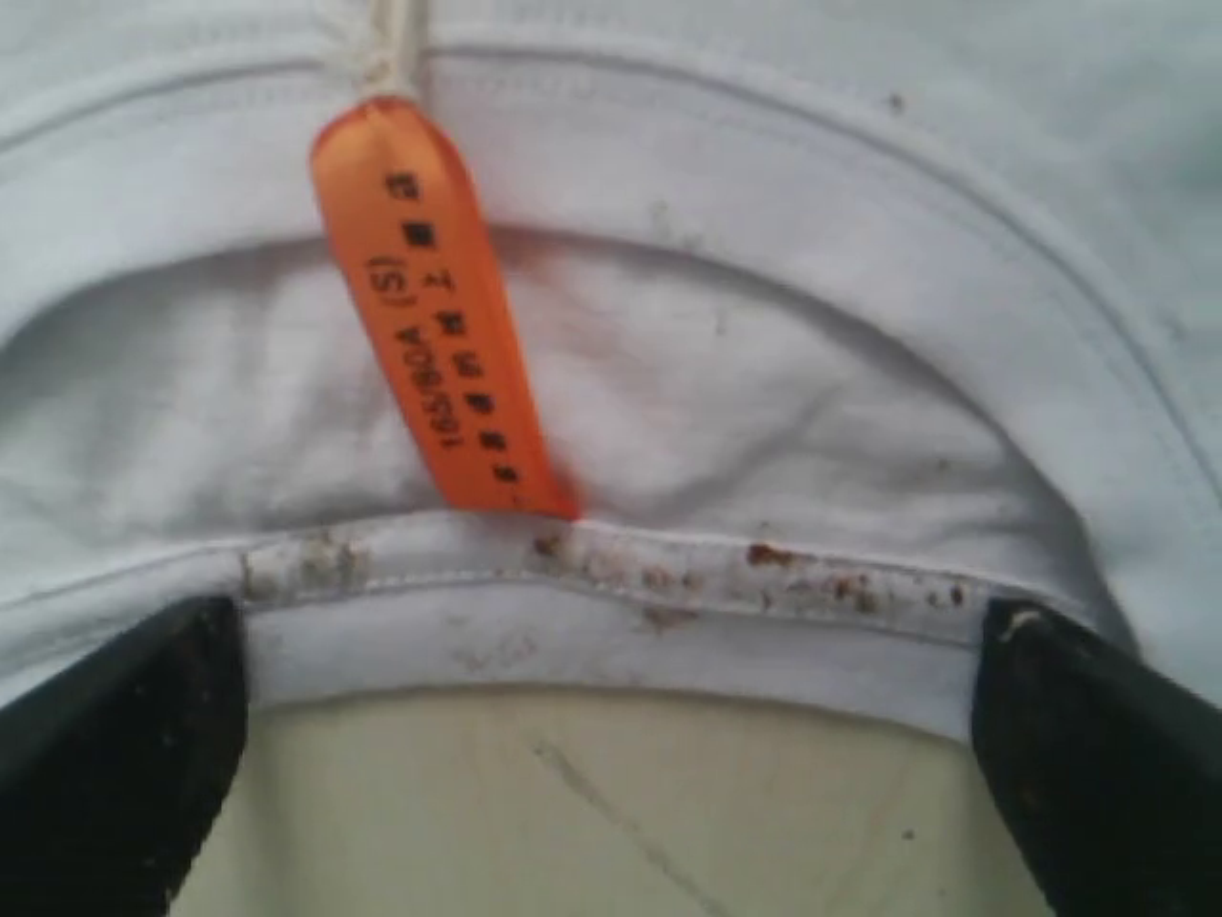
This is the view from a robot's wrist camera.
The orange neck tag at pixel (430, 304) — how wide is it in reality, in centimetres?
Roughly 1.4 centimetres
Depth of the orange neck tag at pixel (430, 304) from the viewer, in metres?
Roughly 0.095 metres
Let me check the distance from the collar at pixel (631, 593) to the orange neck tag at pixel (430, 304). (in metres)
Roughly 0.044 metres
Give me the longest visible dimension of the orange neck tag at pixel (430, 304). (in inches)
Roughly 1.8 inches
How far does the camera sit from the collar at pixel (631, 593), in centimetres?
Roughly 11.5 centimetres
